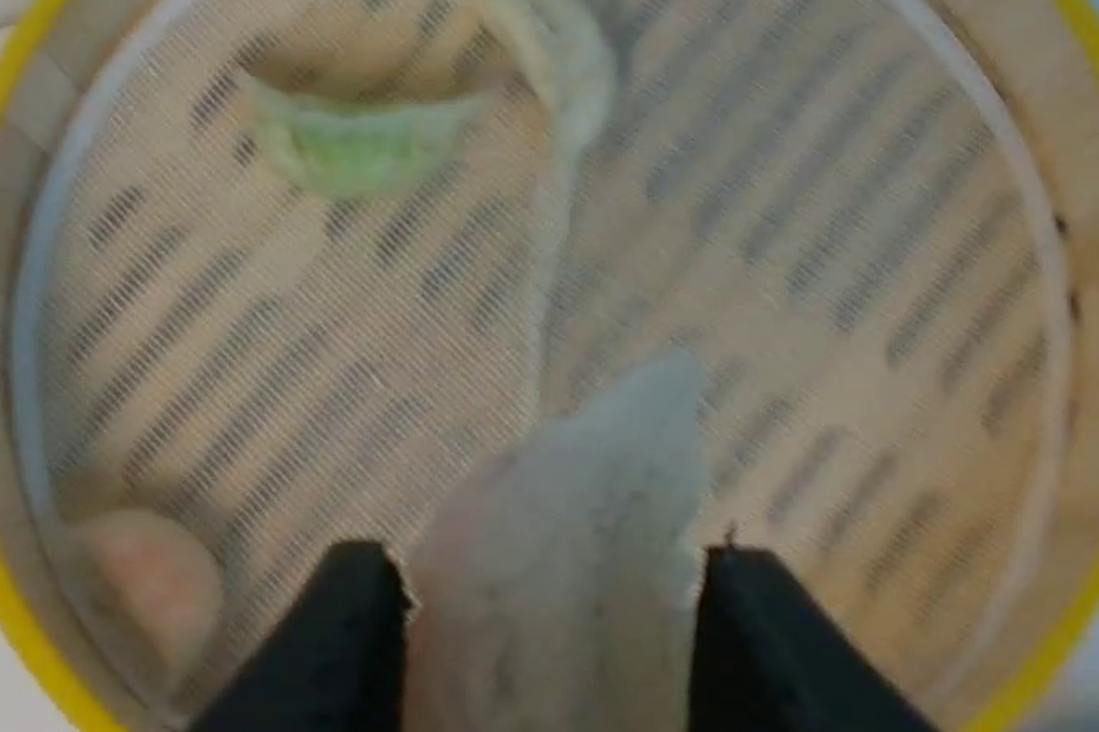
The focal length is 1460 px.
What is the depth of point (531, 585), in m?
0.116
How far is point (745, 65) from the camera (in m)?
0.343
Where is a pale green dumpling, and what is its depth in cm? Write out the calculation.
Position in the image: (357, 151)
Edges: (254, 130), (452, 152)
Apparent span = √((452 - 254)² + (152 - 130)²) = 199 px
Real span ≈ 4.5 cm
Depth = focal length × real span / apparent span = 1460 × 4.5 / 199 = 33.0 cm
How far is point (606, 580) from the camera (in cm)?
11.8
